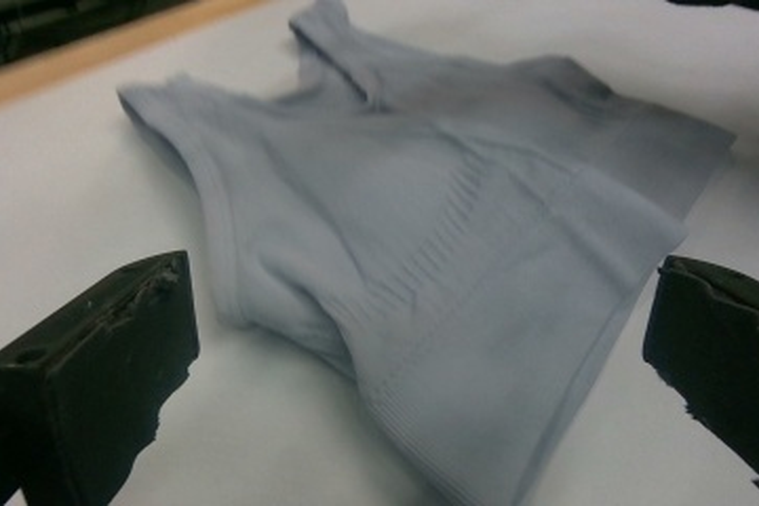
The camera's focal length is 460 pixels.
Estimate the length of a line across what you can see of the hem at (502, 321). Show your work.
Real size ≈ 7.7 cm
Endpoints: (446, 287), (596, 377)
Apparent size = √((596 − 446)² + (377 − 287)²) = 175 px
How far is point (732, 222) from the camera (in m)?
0.26
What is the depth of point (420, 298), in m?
0.19
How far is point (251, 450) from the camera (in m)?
0.18
